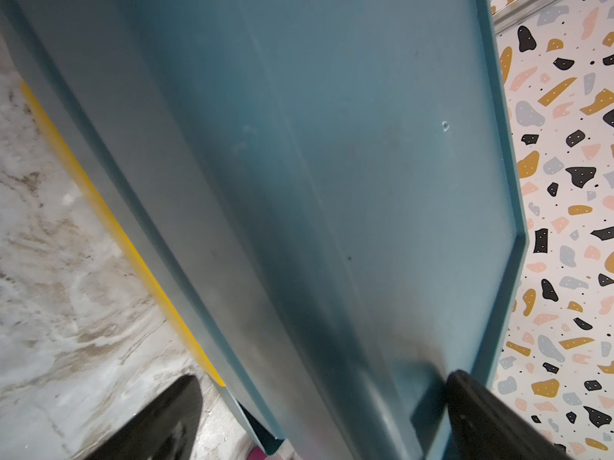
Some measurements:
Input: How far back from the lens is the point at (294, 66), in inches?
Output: The camera is 2.2 in from the point at (294, 66).
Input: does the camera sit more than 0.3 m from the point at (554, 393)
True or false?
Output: true
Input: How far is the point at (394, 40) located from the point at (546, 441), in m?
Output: Around 0.112 m, point to point.
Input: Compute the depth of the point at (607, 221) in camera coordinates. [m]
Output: That's 0.457 m.
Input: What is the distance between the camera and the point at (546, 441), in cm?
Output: That's 5.6 cm.
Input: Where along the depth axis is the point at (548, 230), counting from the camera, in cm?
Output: Roughly 52.0 cm from the viewpoint.
